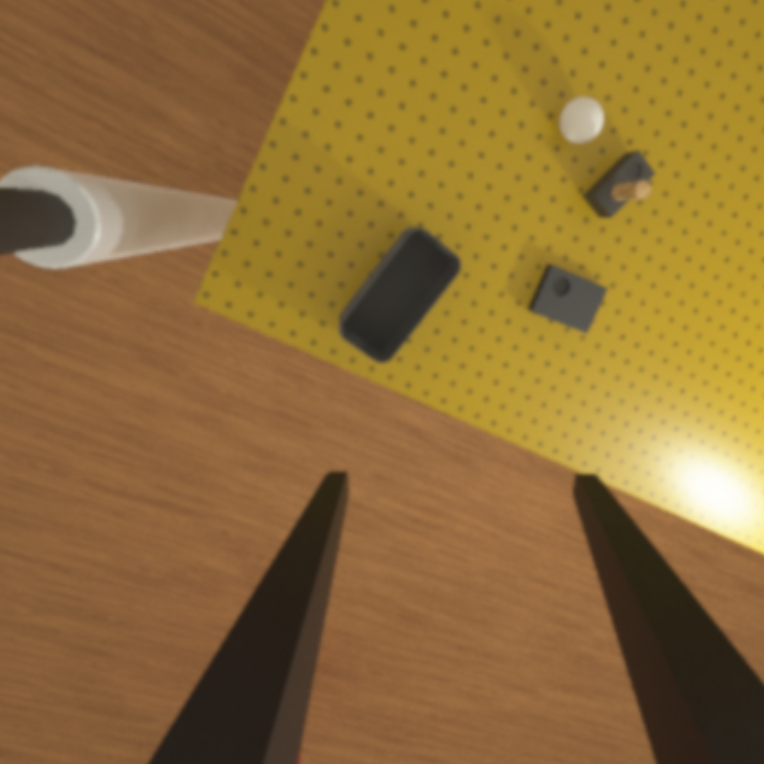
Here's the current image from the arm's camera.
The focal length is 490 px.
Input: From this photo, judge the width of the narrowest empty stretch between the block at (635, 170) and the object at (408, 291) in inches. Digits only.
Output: 6.4
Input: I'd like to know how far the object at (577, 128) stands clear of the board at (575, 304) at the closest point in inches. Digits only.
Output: 5.0
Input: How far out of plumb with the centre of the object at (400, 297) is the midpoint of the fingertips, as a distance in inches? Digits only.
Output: 0.9
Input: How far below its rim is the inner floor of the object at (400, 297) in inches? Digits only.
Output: 2.0
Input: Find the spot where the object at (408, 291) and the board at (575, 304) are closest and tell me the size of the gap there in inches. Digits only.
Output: 4.1
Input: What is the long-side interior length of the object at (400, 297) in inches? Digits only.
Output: 5.2
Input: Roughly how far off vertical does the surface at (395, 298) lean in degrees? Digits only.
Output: 90
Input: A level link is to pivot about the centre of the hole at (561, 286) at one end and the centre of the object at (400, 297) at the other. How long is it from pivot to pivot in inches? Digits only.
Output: 7.4
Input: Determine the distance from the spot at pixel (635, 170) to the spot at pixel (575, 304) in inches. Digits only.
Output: 6.1
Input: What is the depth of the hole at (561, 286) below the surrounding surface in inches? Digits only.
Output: 0.3
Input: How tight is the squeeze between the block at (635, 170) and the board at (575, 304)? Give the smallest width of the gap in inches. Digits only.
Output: 2.7
